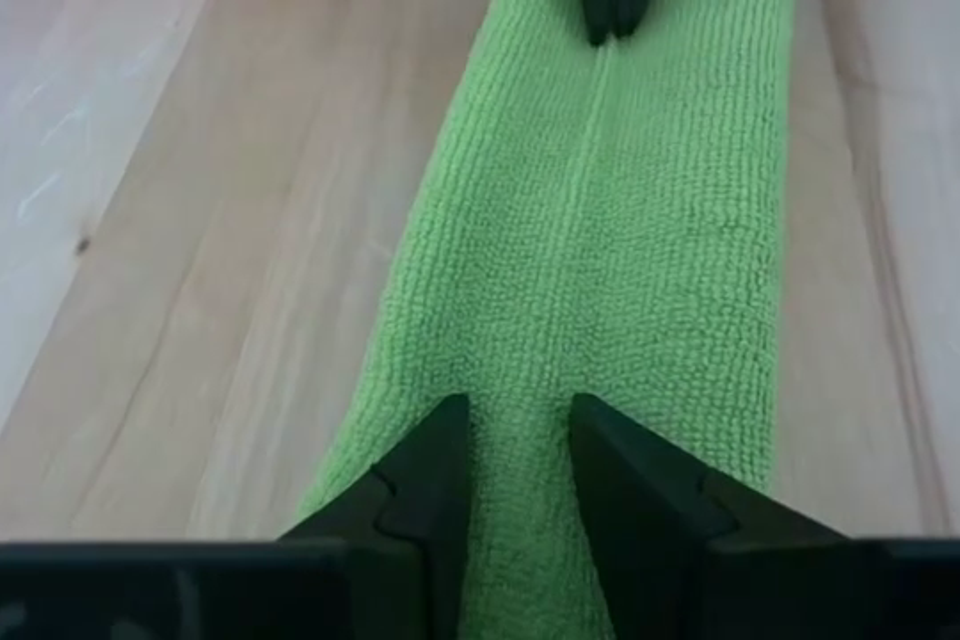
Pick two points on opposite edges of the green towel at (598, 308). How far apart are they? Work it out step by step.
Real size ≈ 7.5 cm
Endpoints: (404, 237), (773, 372)
Size in the image = √((773 - 404)² + (372 - 237)²) = 393 px
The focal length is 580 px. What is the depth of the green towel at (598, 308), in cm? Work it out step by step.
Distance = focal length × real size / size in the image = 580 × 7.5 / 393 = 11.1 cm
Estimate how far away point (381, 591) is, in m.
0.044
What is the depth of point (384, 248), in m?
0.125
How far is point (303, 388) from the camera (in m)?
0.114
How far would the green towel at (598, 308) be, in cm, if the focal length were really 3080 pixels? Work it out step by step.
Distance = focal length × real size / size in the image = 3080 × 7.5 / 393 = 58.8 cm
